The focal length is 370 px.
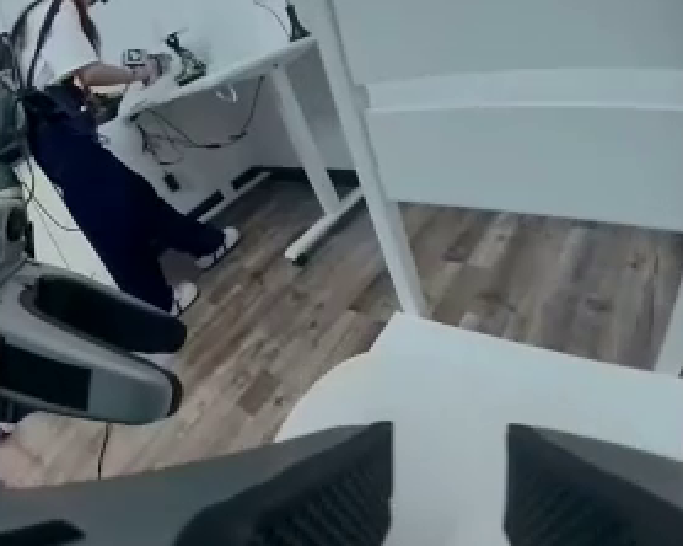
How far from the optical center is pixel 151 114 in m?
2.031

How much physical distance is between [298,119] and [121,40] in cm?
140.1

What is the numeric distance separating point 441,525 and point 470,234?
118.4cm

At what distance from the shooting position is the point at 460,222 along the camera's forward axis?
4.725ft

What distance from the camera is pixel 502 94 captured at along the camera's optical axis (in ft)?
3.814

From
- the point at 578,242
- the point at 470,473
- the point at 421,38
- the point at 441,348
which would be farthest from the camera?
the point at 578,242

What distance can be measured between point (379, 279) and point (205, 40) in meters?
1.813

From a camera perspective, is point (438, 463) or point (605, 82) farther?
point (605, 82)

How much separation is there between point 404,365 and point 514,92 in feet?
3.723

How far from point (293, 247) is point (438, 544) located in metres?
1.420

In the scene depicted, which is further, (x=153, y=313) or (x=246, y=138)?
(x=246, y=138)

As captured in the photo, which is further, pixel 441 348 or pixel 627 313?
pixel 627 313

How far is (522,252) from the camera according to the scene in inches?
46.52

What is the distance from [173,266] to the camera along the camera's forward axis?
6.955 feet

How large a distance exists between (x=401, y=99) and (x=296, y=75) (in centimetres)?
62.0

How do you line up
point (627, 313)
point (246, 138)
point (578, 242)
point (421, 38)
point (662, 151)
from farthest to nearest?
point (246, 138)
point (578, 242)
point (627, 313)
point (421, 38)
point (662, 151)

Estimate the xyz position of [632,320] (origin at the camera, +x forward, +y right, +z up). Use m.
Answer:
(0.808, 0.781, -0.149)

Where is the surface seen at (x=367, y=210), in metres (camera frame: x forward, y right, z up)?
(1.783, 0.119, 0.302)

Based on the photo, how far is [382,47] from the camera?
306 mm

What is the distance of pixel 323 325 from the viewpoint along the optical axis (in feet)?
4.316

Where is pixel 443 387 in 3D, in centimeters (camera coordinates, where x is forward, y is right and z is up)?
(42.8, 11.8, -14.0)

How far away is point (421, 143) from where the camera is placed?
1.165 ft

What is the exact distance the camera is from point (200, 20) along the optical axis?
1923mm
